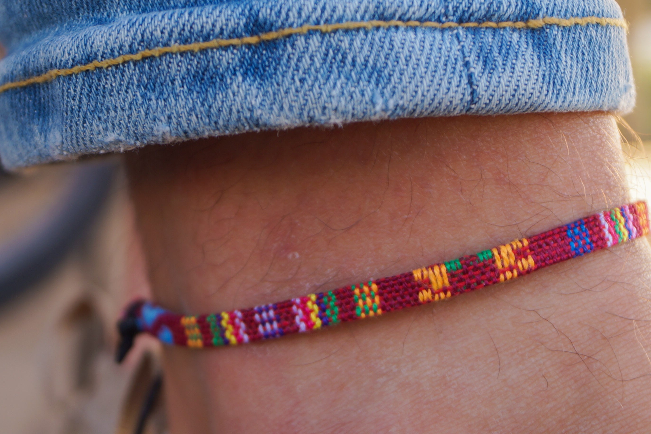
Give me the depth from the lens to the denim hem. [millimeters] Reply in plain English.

The depth is 153 millimeters.

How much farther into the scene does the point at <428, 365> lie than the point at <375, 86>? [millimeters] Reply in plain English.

Estimated 25 millimeters.

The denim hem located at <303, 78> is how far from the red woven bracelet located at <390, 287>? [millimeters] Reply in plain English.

Close to 43 millimeters.

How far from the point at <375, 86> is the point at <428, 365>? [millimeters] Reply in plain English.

Best guess: 54 millimeters.

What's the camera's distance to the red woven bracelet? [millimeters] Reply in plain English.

I'd estimate 174 millimeters.

